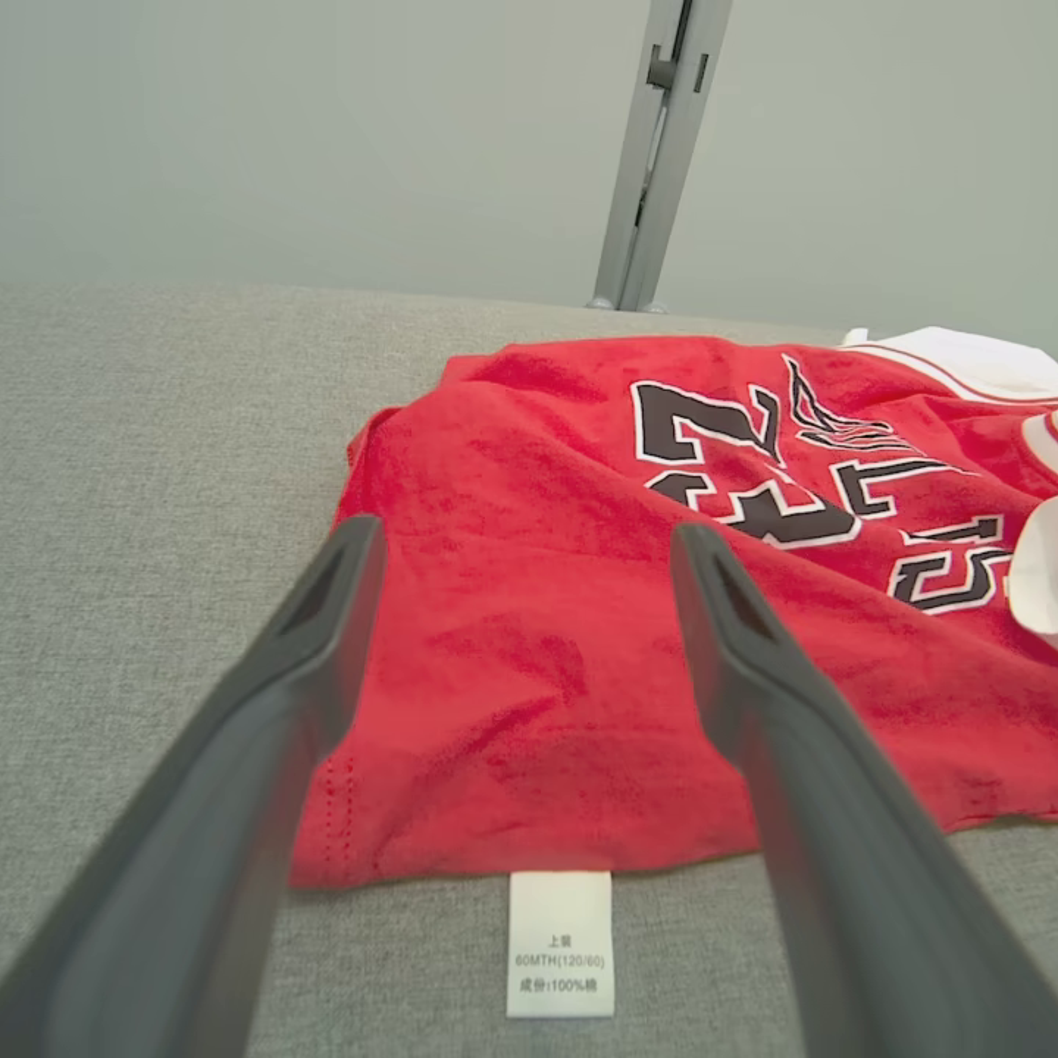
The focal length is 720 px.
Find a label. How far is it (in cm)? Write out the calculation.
Position in the image: (559, 941)
Edge pixels: (507, 945), (613, 945)
Size in the image = 613 − 507 = 106 px
Actual size ≈ 2.6 cm
Depth = focal length × actual size / size in the image = 720 × 2.6 / 106 = 17.7 cm
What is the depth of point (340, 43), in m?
0.661
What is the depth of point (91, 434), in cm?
29.0
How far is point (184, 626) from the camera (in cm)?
22.2
